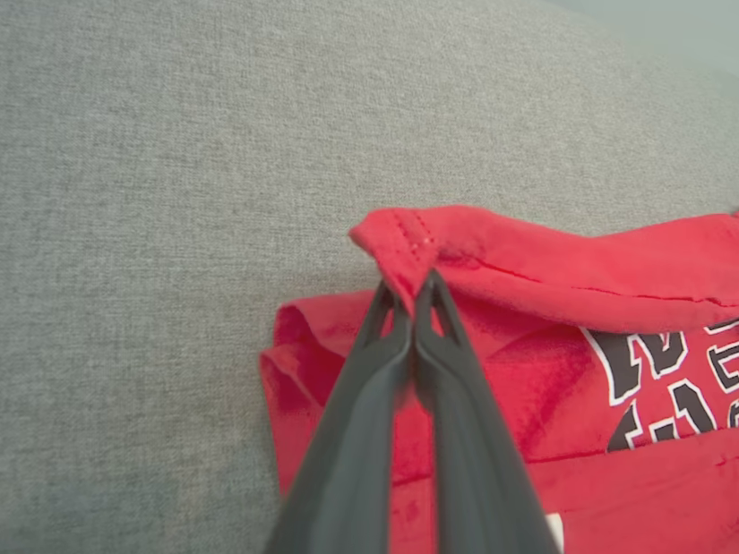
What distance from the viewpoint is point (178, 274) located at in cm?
14.6

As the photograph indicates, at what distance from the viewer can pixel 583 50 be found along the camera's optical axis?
28.8cm

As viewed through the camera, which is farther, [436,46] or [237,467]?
[436,46]

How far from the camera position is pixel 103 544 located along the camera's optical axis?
12.0 centimetres

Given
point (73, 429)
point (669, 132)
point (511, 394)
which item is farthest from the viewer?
point (669, 132)

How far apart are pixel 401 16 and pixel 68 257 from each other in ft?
0.63

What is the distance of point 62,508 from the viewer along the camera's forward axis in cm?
11.9

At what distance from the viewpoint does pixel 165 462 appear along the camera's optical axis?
13.0 cm

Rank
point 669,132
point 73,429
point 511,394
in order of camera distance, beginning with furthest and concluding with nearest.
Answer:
point 669,132 > point 511,394 > point 73,429

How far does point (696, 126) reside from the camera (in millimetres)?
311

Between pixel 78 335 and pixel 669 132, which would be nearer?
pixel 78 335

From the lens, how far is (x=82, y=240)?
13.9 centimetres

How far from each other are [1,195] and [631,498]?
0.845 feet

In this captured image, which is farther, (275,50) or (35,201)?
(275,50)

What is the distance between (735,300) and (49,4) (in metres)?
0.34

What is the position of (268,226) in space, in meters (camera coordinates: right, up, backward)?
(-0.036, 0.018, -0.161)

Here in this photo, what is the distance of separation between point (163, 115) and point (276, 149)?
4.1cm

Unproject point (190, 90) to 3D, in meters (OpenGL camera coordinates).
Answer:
(-0.068, 0.071, -0.168)

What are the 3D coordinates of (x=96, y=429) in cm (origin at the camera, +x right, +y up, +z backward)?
(-7.5, -4.2, -12.6)

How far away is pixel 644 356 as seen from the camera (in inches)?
8.10

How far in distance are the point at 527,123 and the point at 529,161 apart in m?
0.03

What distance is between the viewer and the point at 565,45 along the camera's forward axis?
280mm

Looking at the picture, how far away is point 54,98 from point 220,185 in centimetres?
6.1
